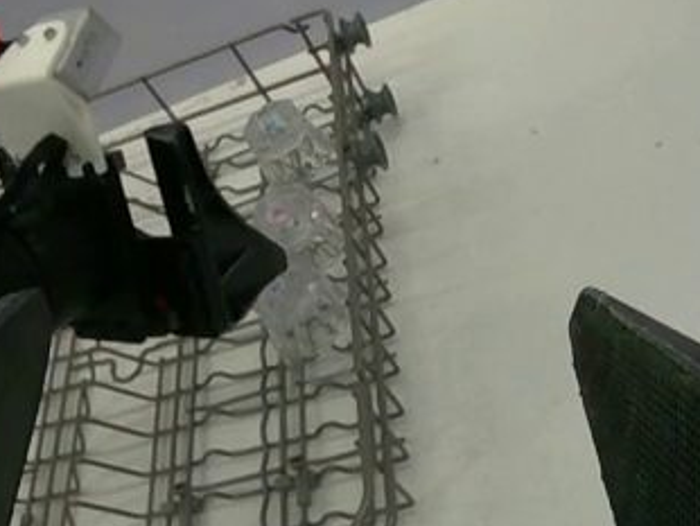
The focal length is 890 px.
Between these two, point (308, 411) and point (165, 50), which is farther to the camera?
point (165, 50)

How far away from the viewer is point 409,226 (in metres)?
0.652

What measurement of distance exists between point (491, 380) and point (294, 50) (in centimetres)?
39.5

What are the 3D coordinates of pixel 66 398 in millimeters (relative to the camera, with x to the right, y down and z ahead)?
(-218, 103, 684)

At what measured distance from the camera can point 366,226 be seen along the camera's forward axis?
0.621 meters

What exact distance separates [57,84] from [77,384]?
1.230 ft

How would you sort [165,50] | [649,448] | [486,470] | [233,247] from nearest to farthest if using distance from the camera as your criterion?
1. [649,448]
2. [233,247]
3. [486,470]
4. [165,50]

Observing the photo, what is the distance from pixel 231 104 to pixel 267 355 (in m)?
0.275

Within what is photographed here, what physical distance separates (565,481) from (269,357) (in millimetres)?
222

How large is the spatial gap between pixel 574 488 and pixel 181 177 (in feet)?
0.922

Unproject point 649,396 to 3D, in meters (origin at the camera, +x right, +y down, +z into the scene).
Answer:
(0.039, 0.017, 0.121)

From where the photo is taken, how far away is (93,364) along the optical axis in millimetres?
691

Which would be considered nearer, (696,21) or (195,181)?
(195,181)

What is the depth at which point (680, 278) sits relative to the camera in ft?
1.807

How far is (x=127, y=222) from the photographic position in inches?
15.28

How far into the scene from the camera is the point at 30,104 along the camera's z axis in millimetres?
369

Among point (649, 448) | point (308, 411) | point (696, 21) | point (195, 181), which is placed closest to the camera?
point (649, 448)

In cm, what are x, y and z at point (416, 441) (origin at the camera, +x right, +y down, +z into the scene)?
(4.0, 10.8, 55.8)

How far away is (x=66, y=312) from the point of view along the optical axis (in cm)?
37.1

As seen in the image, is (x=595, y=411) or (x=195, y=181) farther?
(x=195, y=181)

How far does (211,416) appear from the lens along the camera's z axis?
624 mm

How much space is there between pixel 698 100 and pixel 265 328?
34.0 cm

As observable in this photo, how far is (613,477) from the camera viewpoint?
137 mm
